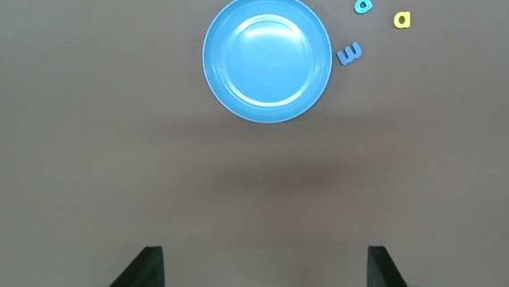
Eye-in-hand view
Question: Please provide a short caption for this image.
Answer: Blue plate and colorful letters

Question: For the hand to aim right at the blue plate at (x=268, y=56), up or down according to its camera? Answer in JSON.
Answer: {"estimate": "up"}

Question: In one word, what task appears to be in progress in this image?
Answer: Sorting

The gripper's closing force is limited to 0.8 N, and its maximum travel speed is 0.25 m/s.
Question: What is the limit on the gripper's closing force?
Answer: The gripper's closing force is limited to 0.8 N.

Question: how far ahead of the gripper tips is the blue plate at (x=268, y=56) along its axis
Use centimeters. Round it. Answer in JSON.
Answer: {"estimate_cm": 40}

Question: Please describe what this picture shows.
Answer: A round blue plate and a few small colored letter-shaped pieces rest on a plain brownish-gray surface, with two dark gripper fingers visible at the bottom edge.

